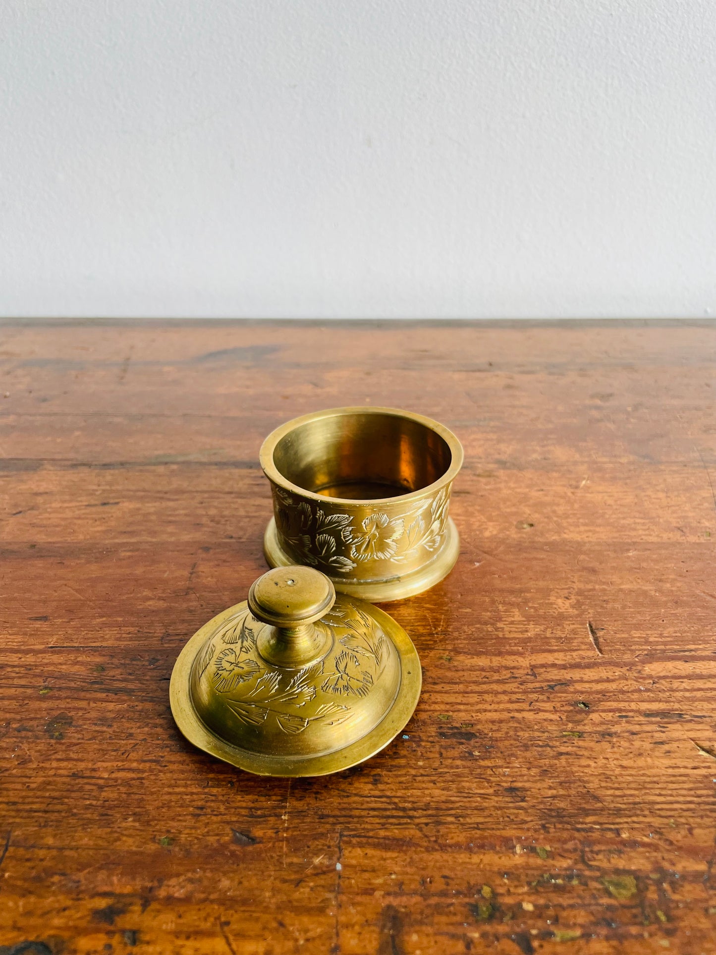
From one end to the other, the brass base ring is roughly 0.074 meters.
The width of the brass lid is 0.083 meters.
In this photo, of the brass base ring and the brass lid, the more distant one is the brass base ring.
